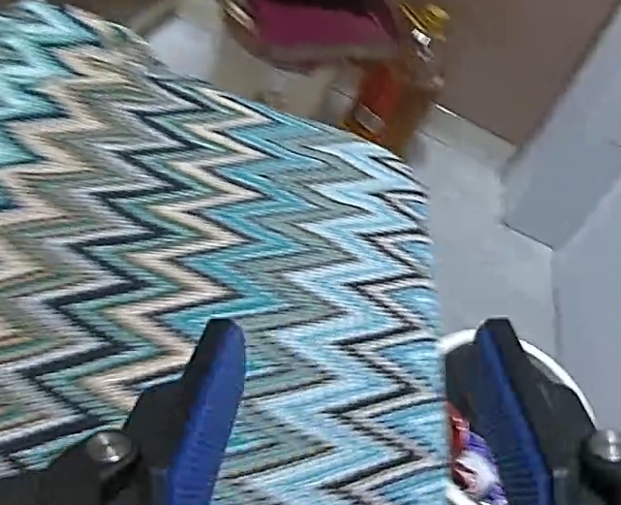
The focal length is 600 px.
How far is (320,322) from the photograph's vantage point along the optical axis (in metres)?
0.355

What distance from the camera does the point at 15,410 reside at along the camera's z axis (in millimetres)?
259

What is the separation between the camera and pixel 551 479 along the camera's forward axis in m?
0.076

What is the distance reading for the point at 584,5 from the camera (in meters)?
1.057

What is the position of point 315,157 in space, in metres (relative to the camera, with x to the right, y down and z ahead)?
(0.003, -0.071, 0.443)

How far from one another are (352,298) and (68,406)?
18.5 centimetres

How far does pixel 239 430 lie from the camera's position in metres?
0.295

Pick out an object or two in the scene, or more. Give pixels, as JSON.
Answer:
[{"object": "white bin", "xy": [567, 380]}]

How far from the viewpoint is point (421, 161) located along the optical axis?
1.314 m

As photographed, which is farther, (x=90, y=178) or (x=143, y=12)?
(x=143, y=12)

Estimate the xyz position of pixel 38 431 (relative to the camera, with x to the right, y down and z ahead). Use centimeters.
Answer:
(-13.1, 8.9, 25.7)

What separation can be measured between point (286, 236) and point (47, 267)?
15.3 centimetres

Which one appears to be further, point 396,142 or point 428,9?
point 396,142

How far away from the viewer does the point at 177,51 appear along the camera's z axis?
126.9cm

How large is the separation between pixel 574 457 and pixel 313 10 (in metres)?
1.001

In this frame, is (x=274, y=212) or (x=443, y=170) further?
(x=443, y=170)

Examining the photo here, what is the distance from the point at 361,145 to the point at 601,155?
32.45 inches

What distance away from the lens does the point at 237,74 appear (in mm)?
1030
